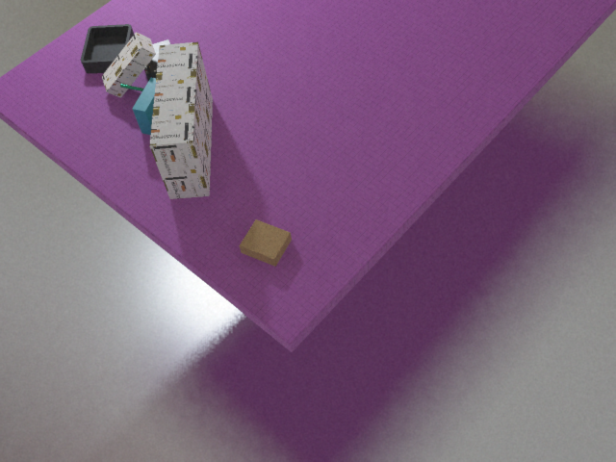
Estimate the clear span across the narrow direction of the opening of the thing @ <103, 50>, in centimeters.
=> 8
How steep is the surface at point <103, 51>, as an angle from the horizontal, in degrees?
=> 0
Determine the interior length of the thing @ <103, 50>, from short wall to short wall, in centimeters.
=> 9
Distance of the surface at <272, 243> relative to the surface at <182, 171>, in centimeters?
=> 19
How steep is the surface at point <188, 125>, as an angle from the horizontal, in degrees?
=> 1
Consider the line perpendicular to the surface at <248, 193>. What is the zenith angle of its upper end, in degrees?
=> 0
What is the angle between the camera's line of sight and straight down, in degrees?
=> 34
